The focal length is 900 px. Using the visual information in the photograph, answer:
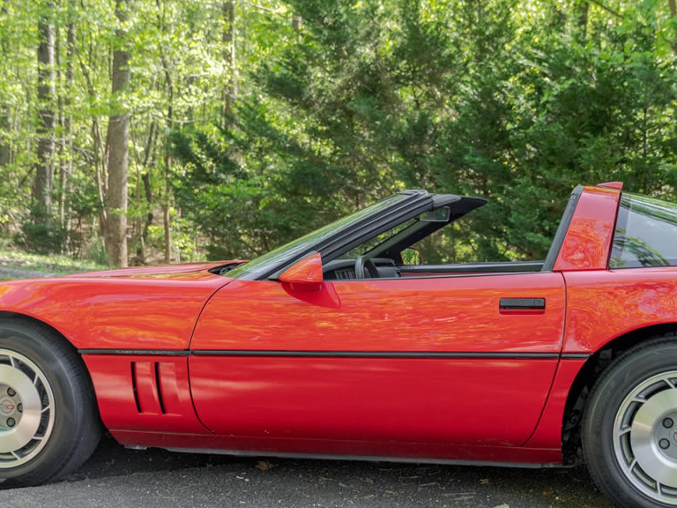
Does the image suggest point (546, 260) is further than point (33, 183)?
No

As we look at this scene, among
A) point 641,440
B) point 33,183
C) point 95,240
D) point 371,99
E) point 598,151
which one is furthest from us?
point 33,183

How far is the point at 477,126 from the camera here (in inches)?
466

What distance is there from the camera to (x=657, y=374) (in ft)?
10.6

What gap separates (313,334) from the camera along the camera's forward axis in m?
3.54

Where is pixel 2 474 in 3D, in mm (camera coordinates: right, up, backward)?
(-1392, -915, -3768)

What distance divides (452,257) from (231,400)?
29.9 ft

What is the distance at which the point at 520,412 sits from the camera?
3.38m

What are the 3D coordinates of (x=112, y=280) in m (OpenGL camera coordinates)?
(-0.97, -0.12, -3.93)

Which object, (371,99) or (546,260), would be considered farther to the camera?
(371,99)

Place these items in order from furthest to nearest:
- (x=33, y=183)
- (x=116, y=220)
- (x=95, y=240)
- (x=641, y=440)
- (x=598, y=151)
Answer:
(x=33, y=183), (x=95, y=240), (x=116, y=220), (x=598, y=151), (x=641, y=440)

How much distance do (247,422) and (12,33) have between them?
78.6 feet

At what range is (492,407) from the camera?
3.40 metres

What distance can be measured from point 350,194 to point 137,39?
7.25m

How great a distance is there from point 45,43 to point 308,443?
25248mm

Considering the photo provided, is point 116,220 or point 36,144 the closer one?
point 116,220

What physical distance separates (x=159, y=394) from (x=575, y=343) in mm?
1686

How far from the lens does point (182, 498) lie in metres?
3.59

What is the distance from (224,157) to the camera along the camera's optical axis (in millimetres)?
18331

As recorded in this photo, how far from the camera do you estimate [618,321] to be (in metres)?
3.32

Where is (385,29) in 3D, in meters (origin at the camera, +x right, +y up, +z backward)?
(0.83, 3.85, -15.68)

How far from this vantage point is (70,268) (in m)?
18.2

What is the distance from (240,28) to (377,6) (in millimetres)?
12953
